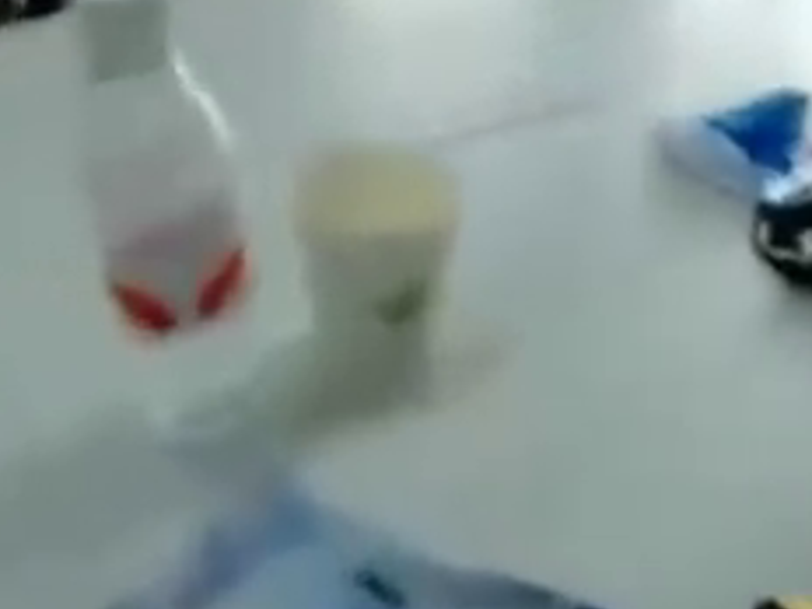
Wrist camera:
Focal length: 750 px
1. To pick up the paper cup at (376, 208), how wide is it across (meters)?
0.051 meters.
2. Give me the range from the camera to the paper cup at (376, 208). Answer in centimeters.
27.8 centimeters.
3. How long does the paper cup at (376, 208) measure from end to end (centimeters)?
10.1 centimeters.
